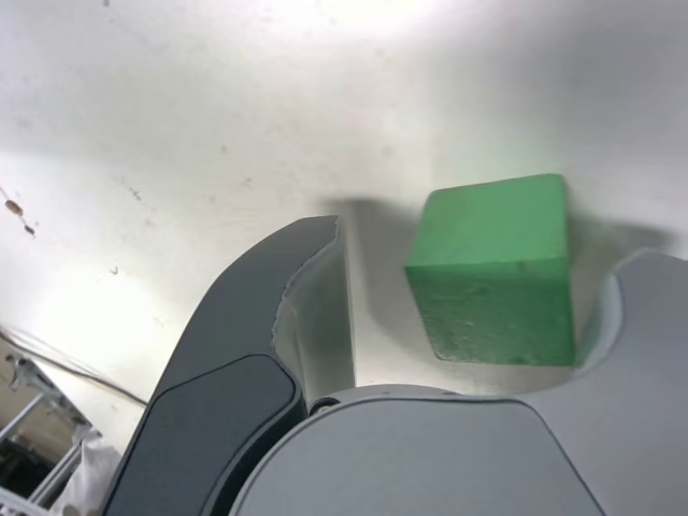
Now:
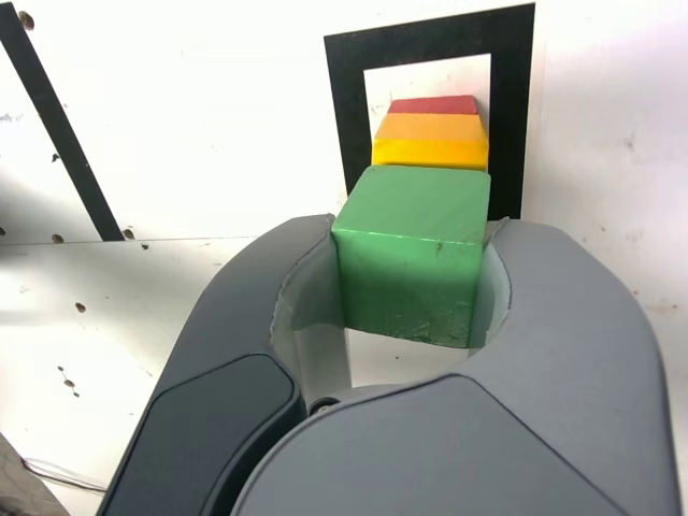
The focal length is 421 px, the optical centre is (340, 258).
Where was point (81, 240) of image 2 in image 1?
out of view
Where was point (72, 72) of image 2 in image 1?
out of view
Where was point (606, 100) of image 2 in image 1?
out of view
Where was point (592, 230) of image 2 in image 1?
out of view
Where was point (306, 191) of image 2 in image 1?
out of view
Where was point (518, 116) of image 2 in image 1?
out of view
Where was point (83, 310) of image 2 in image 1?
out of view
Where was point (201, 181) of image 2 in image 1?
out of view
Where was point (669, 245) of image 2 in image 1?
out of view
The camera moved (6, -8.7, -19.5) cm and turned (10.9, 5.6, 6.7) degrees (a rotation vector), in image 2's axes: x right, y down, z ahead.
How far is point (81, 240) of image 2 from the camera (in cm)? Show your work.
Same point in image 1: out of view, so can't triangulate
Depth by eye ≈ 31.2 cm
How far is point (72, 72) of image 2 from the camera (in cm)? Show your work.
Same point in image 1: out of view, so can't triangulate
Depth by eye ≈ 24.3 cm
